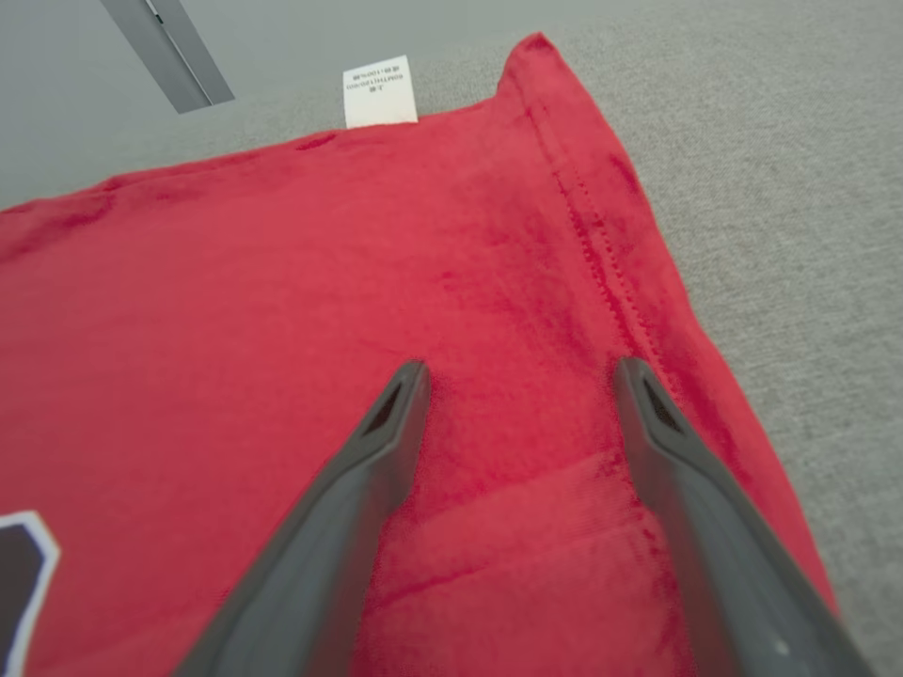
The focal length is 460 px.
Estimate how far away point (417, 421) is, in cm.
9.3
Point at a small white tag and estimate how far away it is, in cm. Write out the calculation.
Pixel: (380, 104)
Opposite edges: (344, 99), (412, 88)
Size in the image = √((412 − 344)² + (99 − 88)²) = 69 px
True size ≈ 2.6 cm
Depth = focal length × true size ÷ size in the image = 460 × 2.6 ÷ 69 = 17.3 cm
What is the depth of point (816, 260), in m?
0.114
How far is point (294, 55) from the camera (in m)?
0.534
